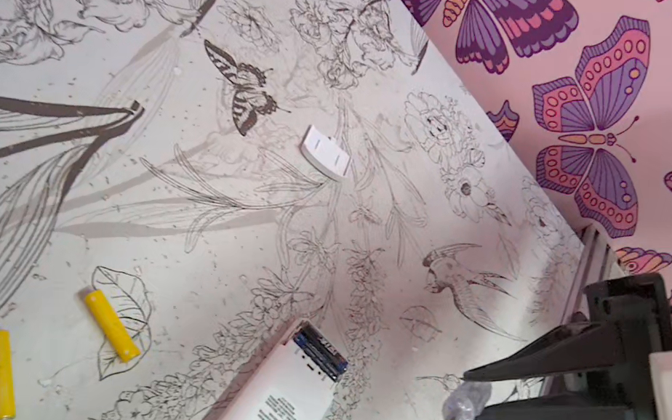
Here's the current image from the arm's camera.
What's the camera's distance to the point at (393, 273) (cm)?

45.5 centimeters.

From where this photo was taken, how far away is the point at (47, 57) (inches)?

14.7 inches.

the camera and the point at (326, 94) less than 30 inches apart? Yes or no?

Yes.

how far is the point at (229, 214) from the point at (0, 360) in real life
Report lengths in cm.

17.0 centimeters.

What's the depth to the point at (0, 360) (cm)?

25.9 centimeters.

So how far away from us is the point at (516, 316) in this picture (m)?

0.529 meters.

